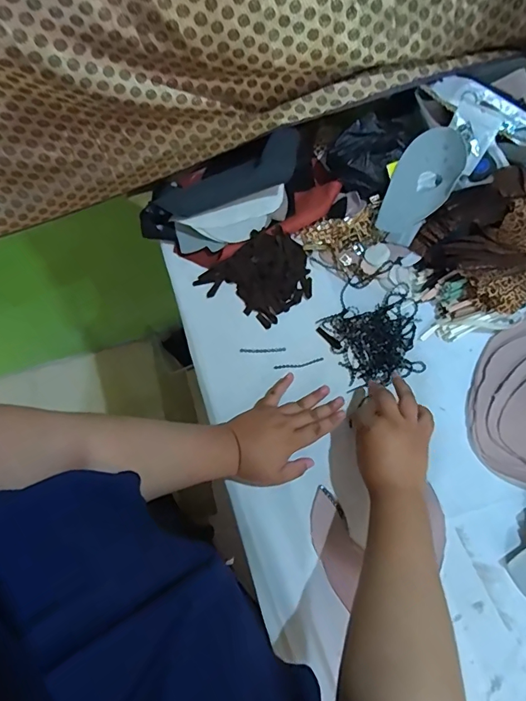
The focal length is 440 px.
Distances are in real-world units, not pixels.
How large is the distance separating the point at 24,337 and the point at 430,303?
1.06 m

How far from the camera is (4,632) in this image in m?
0.19

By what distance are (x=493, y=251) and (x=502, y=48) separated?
0.36 m

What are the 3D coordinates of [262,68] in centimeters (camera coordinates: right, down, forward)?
(0.0, -40.4, 62.9)

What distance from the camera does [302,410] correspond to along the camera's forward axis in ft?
1.90

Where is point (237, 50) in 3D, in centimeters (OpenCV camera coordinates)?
(-3.4, -40.7, 59.5)

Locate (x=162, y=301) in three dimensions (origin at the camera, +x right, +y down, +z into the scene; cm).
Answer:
(-29.6, -14.6, 129.2)

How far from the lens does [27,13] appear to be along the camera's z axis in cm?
50.4

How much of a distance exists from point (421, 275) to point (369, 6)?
0.37 meters

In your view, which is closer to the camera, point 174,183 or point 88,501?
point 88,501

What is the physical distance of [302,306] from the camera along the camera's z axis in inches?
25.84

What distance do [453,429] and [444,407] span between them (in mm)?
32

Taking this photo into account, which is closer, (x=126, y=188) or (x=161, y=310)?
(x=126, y=188)

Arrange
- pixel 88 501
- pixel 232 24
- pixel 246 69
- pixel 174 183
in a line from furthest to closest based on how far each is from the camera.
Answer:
pixel 174 183 → pixel 246 69 → pixel 232 24 → pixel 88 501

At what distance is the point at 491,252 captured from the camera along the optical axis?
0.59 m

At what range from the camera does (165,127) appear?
2.390 feet

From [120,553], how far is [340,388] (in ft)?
1.31

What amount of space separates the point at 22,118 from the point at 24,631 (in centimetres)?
70.5

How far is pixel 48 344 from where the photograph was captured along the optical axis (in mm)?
1278

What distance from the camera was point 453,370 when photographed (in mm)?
622

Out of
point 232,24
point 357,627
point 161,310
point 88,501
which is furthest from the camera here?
point 161,310

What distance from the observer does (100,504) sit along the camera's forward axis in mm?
304

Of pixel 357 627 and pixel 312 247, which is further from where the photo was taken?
pixel 312 247
